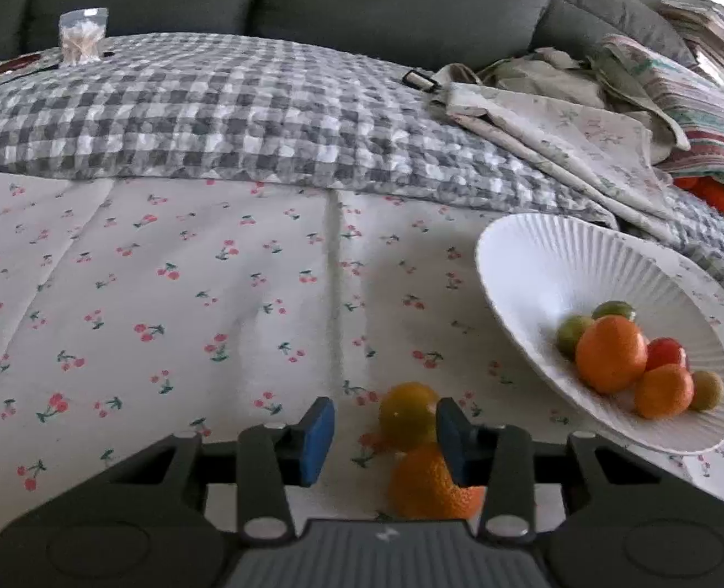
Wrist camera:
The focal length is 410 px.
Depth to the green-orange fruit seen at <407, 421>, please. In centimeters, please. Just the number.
16.3
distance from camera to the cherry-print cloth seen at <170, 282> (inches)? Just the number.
9.0
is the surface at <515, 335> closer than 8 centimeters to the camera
No.
